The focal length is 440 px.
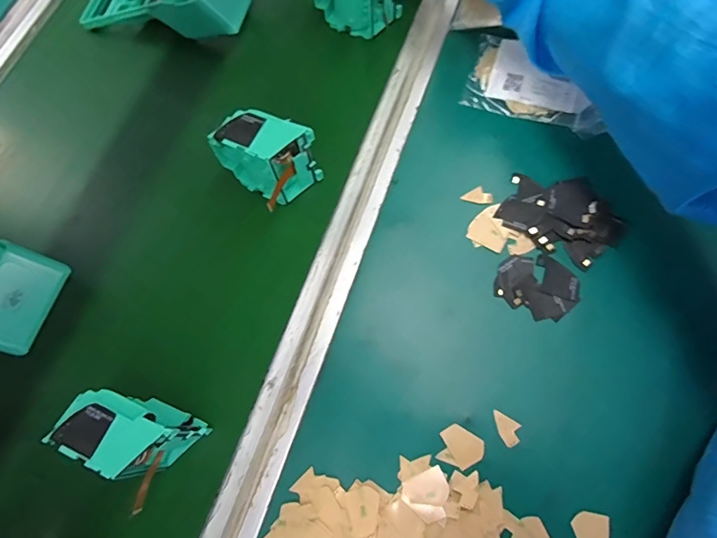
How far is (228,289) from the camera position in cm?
44.2

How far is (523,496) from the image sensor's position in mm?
312

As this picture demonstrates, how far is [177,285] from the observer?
41.7cm

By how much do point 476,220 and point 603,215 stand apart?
105 mm

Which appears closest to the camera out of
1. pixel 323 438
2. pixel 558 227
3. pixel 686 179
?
pixel 686 179

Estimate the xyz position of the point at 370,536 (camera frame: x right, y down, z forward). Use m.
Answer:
(0.008, 0.181, 0.301)

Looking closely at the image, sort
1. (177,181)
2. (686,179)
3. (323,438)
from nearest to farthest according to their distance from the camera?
(686,179)
(323,438)
(177,181)

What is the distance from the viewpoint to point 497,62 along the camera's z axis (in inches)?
16.47

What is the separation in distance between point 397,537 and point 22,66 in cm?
59.1

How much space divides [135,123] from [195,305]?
0.708 ft

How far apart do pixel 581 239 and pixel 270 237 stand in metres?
0.295

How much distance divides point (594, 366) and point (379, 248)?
0.189 meters

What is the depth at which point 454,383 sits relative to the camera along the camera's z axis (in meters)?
0.340

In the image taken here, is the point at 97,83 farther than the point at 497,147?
Yes

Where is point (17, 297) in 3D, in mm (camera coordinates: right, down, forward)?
(-264, 22, 344)

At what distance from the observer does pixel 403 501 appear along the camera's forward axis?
30.9 cm

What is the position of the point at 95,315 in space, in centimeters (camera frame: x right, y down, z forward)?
(-22.8, 4.0, 38.5)

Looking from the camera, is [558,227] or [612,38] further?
[558,227]

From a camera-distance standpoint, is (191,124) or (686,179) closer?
(686,179)

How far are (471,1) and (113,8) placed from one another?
0.375 meters

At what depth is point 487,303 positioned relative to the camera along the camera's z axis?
359 millimetres

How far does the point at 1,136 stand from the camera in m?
0.444

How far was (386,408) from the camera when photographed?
338mm
